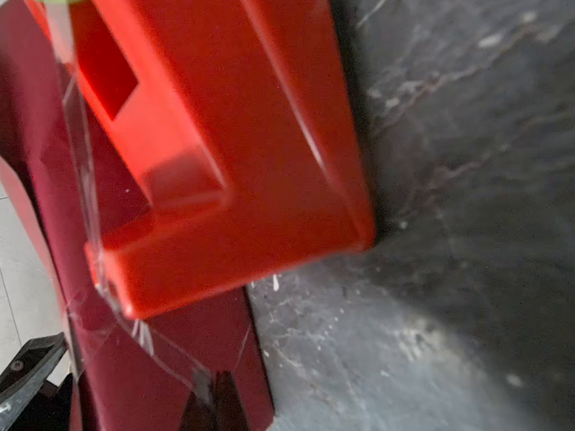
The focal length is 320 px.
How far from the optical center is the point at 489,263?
77 mm

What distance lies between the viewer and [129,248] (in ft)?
0.18

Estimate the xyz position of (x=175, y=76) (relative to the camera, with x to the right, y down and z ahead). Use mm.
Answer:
(-21, -24, 56)

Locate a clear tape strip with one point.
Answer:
(81,140)

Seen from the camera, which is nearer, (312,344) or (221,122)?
(221,122)

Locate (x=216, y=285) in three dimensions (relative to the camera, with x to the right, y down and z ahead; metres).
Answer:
(-0.015, 0.013, 0.063)

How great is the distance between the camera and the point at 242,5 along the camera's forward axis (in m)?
0.06

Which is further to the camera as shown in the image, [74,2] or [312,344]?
[312,344]

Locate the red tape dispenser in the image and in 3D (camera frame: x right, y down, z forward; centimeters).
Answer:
[225, 116], at (-1.3, -1.9, 6.2)

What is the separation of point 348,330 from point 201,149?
0.256 ft

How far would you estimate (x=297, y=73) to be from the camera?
71 millimetres

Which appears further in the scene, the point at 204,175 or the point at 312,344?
the point at 312,344

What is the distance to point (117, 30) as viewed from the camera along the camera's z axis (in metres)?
0.06

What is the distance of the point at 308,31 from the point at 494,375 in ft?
0.27

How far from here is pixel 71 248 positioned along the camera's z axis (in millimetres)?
101

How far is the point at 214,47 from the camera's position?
6.0 cm

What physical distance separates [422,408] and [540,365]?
0.113 feet

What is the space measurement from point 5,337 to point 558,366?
2.777 feet

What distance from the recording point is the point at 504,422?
8.5cm
